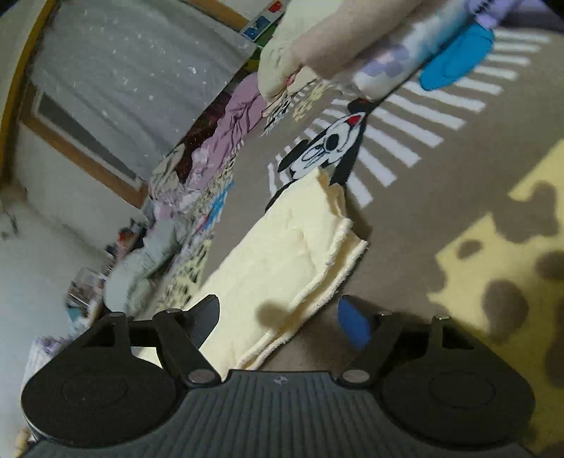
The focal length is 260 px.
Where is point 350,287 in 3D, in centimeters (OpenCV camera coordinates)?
(4.3, 3.0, 15.1)

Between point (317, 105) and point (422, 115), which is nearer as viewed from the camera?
point (422, 115)

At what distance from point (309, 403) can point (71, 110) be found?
2.12m

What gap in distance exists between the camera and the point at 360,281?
0.15 metres

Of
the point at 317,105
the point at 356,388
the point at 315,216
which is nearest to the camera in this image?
the point at 356,388

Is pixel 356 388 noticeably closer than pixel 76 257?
Yes

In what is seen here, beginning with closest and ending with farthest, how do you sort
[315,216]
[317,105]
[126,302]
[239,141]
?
[315,216], [317,105], [126,302], [239,141]

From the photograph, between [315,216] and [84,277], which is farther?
[84,277]

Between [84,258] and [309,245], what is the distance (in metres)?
2.47

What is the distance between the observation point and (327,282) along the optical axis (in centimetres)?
15.6

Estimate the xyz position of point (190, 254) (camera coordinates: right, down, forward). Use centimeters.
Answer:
(-21.1, 4.0, 60.2)

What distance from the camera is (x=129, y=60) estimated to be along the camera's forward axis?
114.6 centimetres

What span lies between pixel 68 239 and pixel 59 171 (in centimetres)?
64.0

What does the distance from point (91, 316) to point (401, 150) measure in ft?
5.33

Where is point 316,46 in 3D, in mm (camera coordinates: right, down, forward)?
(36, -181, 199)

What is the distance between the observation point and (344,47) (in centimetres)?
19.7

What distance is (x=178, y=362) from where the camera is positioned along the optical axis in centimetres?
6.1

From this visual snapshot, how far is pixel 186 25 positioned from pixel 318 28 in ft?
4.63

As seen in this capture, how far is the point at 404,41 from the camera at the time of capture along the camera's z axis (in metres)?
0.18

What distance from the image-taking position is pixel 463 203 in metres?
0.11

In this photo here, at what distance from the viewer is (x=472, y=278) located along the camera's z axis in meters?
0.09

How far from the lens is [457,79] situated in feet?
0.52

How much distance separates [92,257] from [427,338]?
8.466 feet
